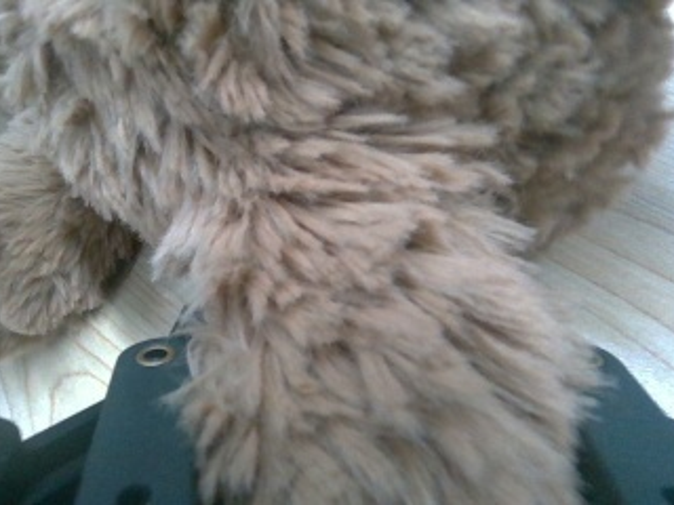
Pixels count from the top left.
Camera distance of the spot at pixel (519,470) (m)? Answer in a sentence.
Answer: The distance from the camera to the spot at pixel (519,470) is 0.058 metres.
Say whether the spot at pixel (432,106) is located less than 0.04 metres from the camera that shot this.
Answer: no
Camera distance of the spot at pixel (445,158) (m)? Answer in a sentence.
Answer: The spot at pixel (445,158) sits 0.073 metres from the camera.
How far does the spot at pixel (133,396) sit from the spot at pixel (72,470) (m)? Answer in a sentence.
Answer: A straight line from the spot at pixel (72,470) to the spot at pixel (133,396) would be 0.012 metres long.
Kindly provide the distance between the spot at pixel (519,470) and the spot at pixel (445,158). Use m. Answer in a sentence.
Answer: The estimated distance from the spot at pixel (445,158) to the spot at pixel (519,470) is 0.044 metres.
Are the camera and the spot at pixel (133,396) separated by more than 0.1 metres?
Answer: no
